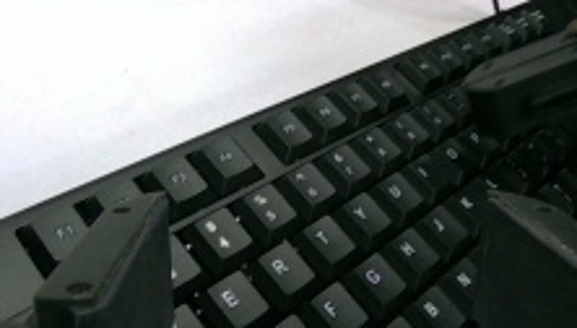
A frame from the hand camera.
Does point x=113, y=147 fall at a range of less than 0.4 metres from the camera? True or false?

True

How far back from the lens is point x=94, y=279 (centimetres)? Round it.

It's 7 centimetres away.

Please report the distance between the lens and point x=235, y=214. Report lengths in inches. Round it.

7 inches from the camera.

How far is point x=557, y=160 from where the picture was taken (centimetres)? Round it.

24 centimetres.

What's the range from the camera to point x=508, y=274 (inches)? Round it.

It's about 4 inches away.

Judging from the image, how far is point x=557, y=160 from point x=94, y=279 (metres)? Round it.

Estimated: 0.22 metres.

